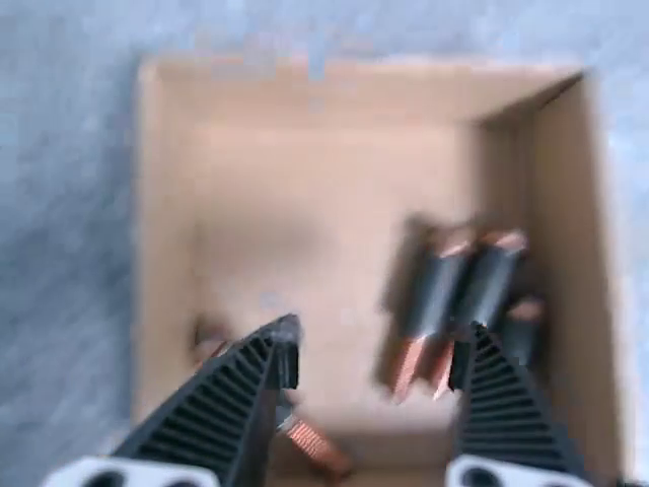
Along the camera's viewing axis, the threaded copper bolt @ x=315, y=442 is 17.9 cm out.
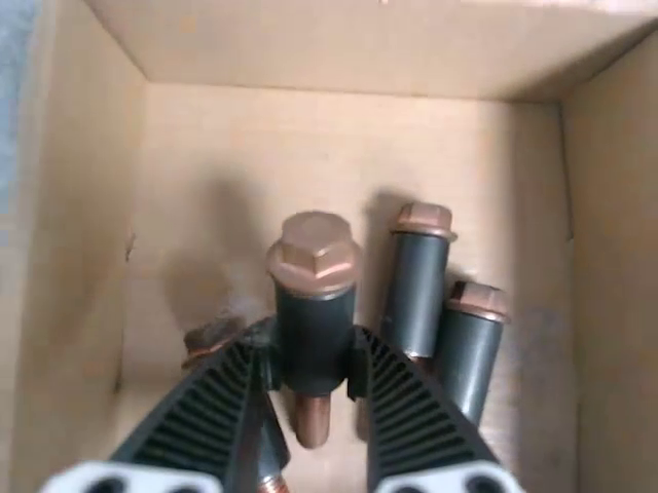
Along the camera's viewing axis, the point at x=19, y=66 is 15.6 cm out.
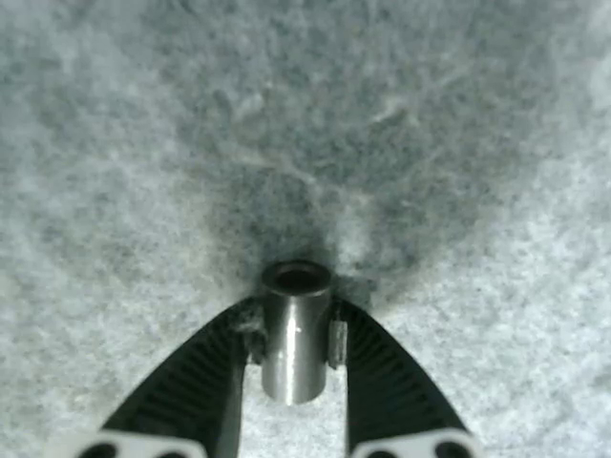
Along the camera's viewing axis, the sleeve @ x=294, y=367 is 11.2 cm out.
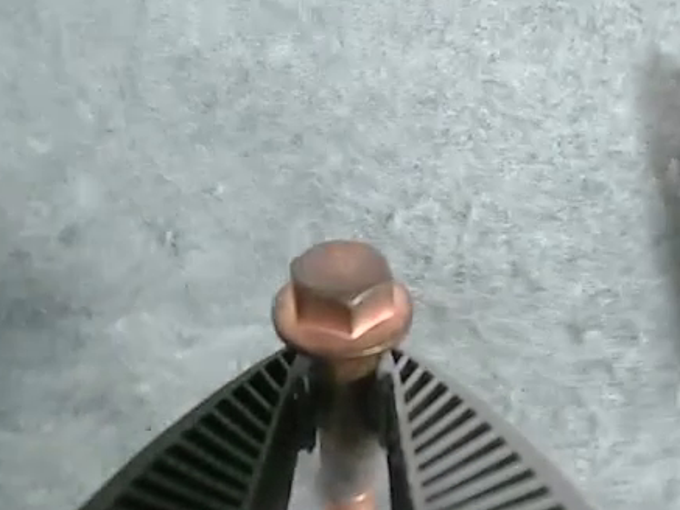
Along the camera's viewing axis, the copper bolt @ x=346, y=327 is 10.3 cm out.
